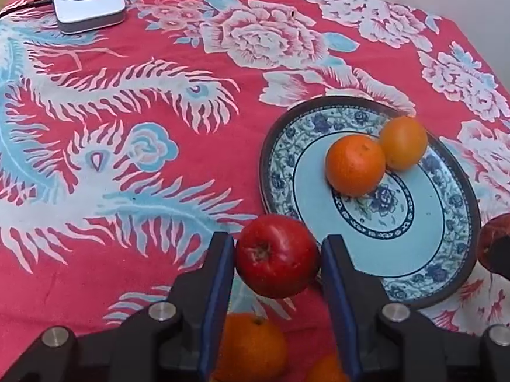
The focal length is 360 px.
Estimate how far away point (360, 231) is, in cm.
19.3
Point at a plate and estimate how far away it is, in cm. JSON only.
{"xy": [430, 255], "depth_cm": 19.2}
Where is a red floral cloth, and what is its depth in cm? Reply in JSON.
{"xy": [85, 132], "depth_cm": 19.2}
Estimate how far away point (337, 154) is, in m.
0.193
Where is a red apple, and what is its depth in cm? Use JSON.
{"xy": [278, 256], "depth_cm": 11.2}
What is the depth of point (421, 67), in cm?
34.3
